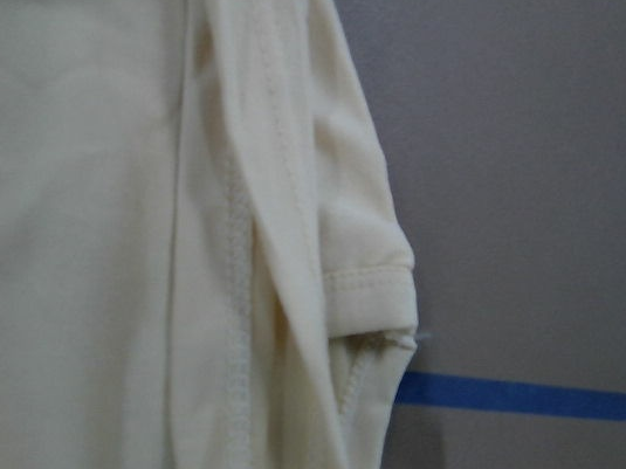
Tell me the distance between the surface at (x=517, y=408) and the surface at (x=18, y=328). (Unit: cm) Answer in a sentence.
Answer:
The distance from the surface at (x=517, y=408) to the surface at (x=18, y=328) is 15.0 cm.
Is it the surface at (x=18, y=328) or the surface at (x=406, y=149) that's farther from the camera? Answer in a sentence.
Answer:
Of the surface at (x=18, y=328) and the surface at (x=406, y=149), the more distant from the viewpoint is the surface at (x=406, y=149).
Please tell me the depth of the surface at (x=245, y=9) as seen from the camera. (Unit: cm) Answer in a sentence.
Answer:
From where the picture was taken, the surface at (x=245, y=9) is about 14.6 cm away.
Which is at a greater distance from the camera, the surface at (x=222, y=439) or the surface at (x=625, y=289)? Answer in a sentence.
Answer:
Of the surface at (x=222, y=439) and the surface at (x=625, y=289), the one sitting further away is the surface at (x=625, y=289).
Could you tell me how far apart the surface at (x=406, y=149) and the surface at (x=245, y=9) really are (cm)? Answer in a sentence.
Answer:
A string stretched from the surface at (x=406, y=149) to the surface at (x=245, y=9) would measure 6.5 cm.
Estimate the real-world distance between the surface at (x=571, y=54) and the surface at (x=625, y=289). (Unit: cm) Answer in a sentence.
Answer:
The distance separating the surface at (x=571, y=54) and the surface at (x=625, y=289) is roughly 9.0 cm.
